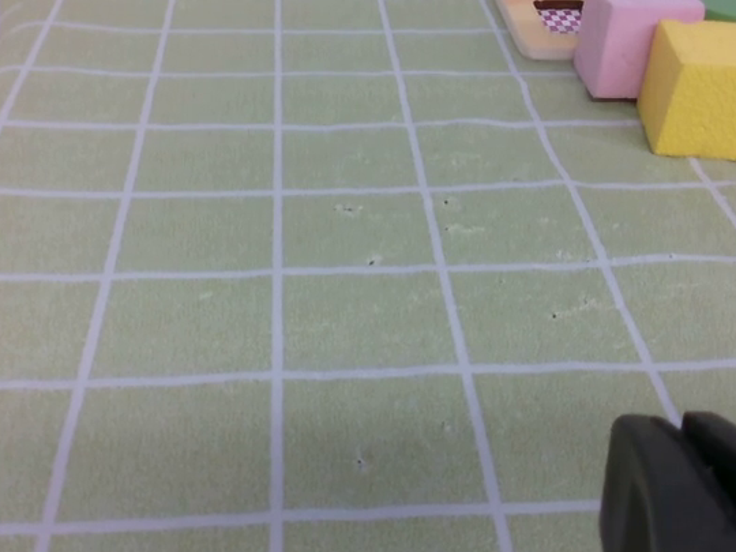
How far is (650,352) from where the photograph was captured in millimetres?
166

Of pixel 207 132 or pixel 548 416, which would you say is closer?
pixel 548 416

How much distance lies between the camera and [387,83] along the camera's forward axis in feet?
0.82

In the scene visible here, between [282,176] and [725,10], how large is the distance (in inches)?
5.77

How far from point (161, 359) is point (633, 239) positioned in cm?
11.0

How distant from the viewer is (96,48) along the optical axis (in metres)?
0.26

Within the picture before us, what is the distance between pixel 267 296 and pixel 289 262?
0.01m

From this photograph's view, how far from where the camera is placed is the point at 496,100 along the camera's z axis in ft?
0.80

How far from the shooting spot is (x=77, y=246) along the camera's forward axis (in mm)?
182

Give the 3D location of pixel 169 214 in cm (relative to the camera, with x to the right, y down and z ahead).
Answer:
(-4.6, -1.4, 19.3)

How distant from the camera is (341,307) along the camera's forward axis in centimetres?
17.1

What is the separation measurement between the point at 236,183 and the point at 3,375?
7.5 cm

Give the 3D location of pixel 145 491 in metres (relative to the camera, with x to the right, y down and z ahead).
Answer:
(-0.036, 0.035, 0.135)

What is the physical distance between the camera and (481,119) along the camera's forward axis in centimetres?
23.6

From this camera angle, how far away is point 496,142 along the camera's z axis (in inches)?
8.91

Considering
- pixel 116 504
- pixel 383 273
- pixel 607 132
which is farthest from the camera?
pixel 607 132

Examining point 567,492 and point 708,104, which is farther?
point 708,104

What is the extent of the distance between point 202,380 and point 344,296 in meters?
0.04

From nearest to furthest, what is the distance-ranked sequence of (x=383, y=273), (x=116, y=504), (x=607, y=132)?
1. (x=116, y=504)
2. (x=383, y=273)
3. (x=607, y=132)

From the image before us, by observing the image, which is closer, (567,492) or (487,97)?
(567,492)

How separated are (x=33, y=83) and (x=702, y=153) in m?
0.19

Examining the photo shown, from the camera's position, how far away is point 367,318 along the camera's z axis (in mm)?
169

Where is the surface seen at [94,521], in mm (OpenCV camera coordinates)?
(-42, 38, 130)
